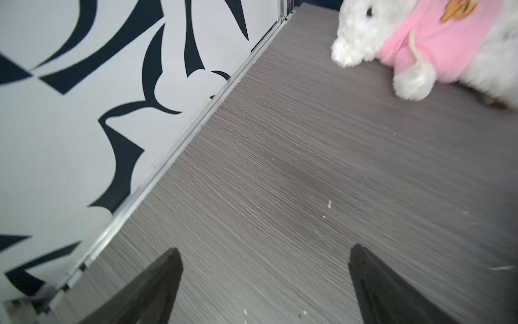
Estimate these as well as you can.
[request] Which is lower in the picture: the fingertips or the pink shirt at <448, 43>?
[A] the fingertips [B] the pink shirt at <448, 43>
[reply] A
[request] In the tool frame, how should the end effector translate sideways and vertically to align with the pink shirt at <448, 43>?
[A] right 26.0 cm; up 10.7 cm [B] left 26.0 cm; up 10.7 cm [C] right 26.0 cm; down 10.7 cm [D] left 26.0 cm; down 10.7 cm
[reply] A
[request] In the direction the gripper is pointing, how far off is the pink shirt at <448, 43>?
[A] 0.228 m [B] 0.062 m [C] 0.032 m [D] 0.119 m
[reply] A
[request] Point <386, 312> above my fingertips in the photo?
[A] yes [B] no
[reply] B
